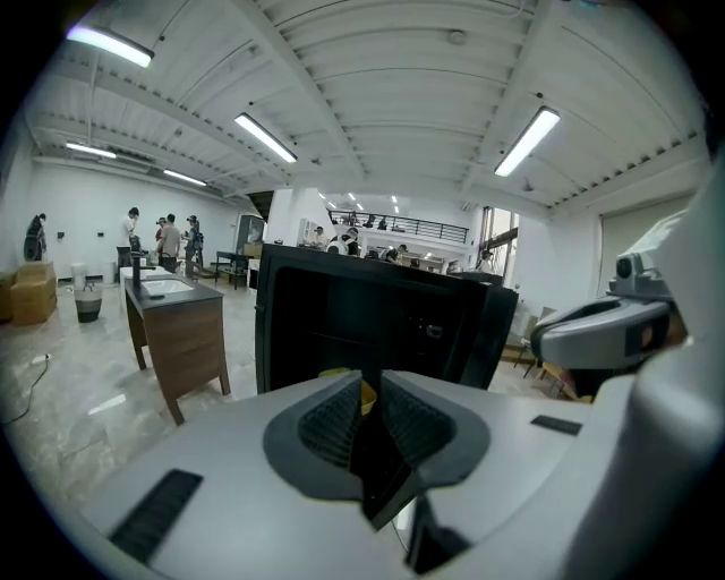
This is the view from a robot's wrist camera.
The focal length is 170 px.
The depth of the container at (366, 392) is 0.4 metres.
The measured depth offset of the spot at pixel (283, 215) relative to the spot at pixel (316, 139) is 1.8 metres.
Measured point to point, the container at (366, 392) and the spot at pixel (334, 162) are 3.7 metres apart.
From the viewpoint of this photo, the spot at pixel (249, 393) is 1.0 metres away.
